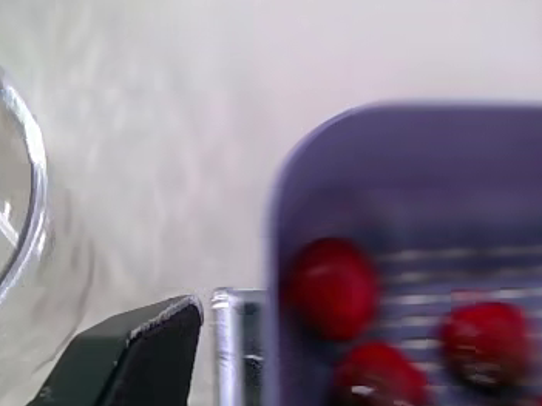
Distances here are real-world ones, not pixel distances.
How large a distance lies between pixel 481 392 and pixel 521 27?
15.0 cm

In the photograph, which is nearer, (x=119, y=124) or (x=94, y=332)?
(x=94, y=332)

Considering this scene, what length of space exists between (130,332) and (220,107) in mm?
153

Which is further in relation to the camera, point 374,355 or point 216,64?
point 216,64

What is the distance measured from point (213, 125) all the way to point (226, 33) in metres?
0.040

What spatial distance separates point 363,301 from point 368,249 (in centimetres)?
2.3

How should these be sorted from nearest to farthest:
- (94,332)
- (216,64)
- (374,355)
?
(94,332) < (374,355) < (216,64)

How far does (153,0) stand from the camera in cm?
24.0

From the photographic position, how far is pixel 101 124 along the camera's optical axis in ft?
0.714

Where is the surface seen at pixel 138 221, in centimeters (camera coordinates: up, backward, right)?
(-0.6, -20.4, -4.2)

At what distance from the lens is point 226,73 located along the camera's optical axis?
22.8cm

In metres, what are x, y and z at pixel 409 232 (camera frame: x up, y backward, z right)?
(-0.010, -0.203, 0.047)

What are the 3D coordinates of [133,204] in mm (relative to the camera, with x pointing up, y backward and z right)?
(-1, -206, -44)

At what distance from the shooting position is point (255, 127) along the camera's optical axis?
21.9cm

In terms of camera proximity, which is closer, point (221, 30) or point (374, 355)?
point (374, 355)

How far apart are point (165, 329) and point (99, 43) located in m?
0.168

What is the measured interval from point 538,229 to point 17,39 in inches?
7.68

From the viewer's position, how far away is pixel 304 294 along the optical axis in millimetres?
185

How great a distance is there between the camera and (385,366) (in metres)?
0.175

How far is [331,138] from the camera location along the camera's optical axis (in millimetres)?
175

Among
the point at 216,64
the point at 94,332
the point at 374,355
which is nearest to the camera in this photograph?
the point at 94,332

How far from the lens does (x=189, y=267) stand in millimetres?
198

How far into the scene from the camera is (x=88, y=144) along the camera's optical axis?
0.215m
